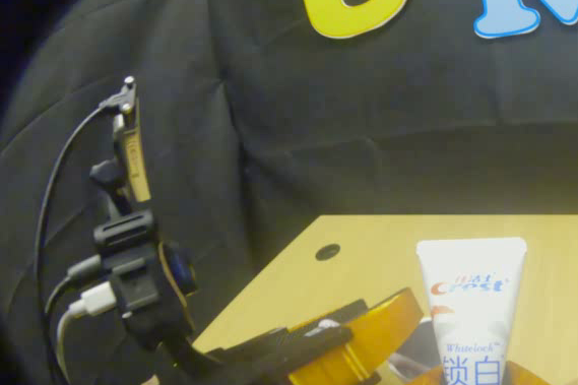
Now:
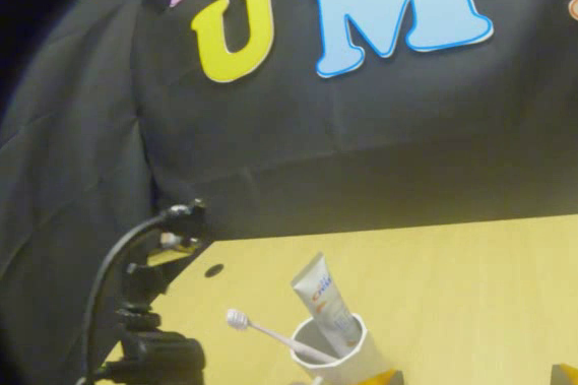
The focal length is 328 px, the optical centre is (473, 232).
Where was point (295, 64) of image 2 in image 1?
[440, 22]
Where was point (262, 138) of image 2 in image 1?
[397, 103]
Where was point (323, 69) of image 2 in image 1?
[484, 29]
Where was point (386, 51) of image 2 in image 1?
[570, 18]
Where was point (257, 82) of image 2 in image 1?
[387, 40]
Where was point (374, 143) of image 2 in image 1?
[549, 119]
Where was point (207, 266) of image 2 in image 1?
[318, 246]
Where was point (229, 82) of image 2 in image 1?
[348, 38]
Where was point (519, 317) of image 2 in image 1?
out of view
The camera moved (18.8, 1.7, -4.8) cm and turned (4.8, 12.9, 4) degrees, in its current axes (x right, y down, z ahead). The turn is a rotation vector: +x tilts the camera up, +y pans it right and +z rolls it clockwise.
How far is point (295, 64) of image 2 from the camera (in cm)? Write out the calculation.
Match in image 1: (440, 22)
Lens distortion: too large to triangulate
Depth by eye ≈ 53.1 cm
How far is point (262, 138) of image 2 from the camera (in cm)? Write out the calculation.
Match in image 1: (397, 103)
Lens distortion: too large to triangulate
Depth by eye ≈ 62.4 cm
